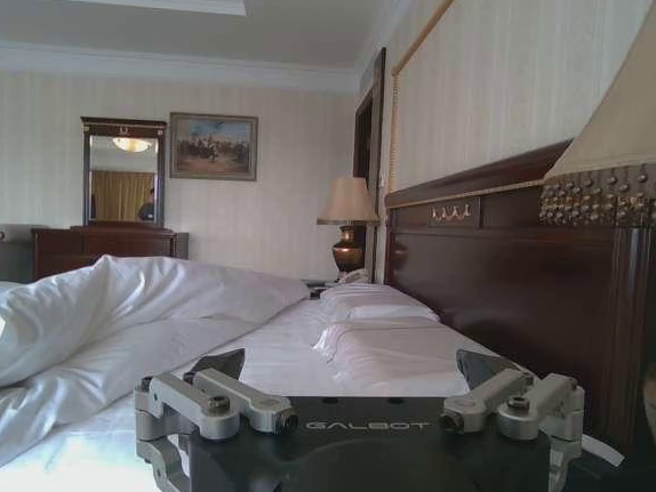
Can you tell me whether the surface at x=545, y=260 or the surface at x=370, y=198 is closer to the camera? surface at x=545, y=260
Can you tell me whether the surface at x=343, y=275 or the surface at x=114, y=453 is closer to the camera? surface at x=114, y=453
Can you tell me whether the surface at x=508, y=73 or the surface at x=127, y=106 is closer to the camera? surface at x=508, y=73
depth from camera for the surface at x=485, y=239
Measure in meters. 1.39
